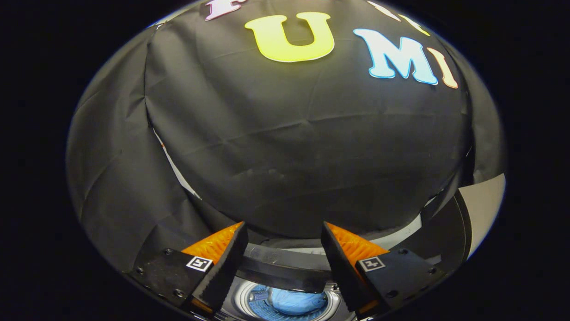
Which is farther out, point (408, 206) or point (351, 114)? point (408, 206)
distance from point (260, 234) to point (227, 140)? 0.699 metres
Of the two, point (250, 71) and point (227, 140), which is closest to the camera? point (250, 71)
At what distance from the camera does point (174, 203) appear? 0.502 metres
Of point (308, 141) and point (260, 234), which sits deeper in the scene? point (260, 234)
